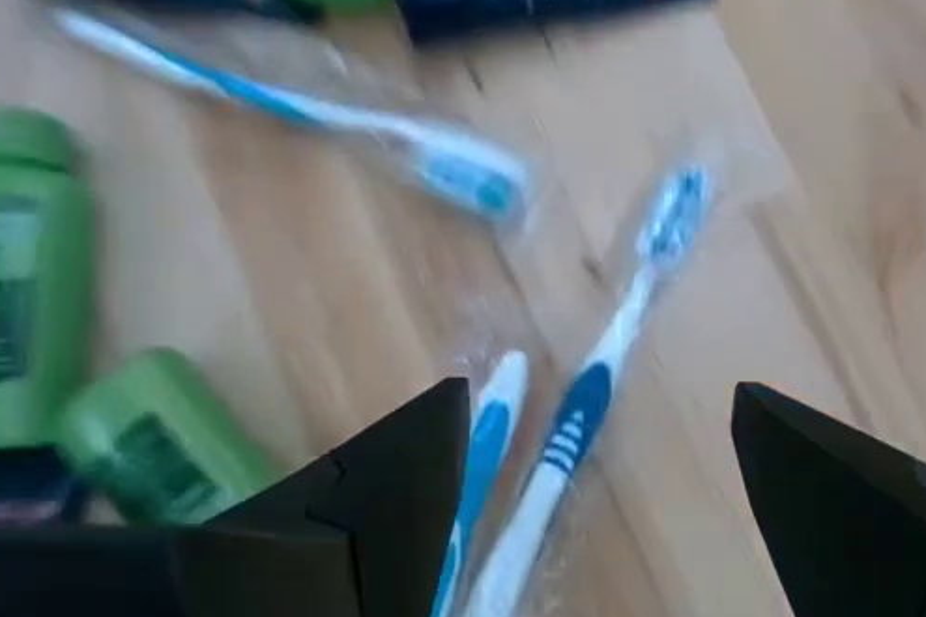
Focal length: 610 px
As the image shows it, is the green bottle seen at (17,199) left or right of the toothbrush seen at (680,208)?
left
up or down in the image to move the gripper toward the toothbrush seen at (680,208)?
up
